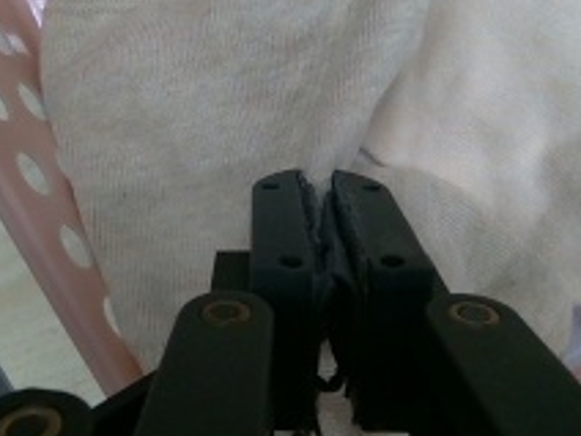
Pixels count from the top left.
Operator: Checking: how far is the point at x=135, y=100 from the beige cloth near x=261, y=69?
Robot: 0.9 in
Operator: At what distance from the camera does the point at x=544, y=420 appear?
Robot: 2.3 in
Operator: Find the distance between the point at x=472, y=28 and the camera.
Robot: 4.8 in
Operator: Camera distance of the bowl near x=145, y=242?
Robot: Not in view
